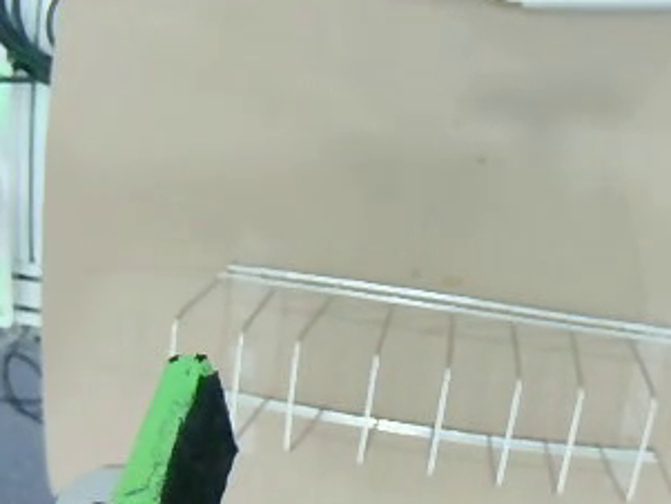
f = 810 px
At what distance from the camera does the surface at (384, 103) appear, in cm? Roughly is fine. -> Roughly 50 cm from the viewpoint.
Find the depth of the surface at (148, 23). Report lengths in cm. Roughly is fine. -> About 53 cm.
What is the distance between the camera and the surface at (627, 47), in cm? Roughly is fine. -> About 46 cm from the camera.
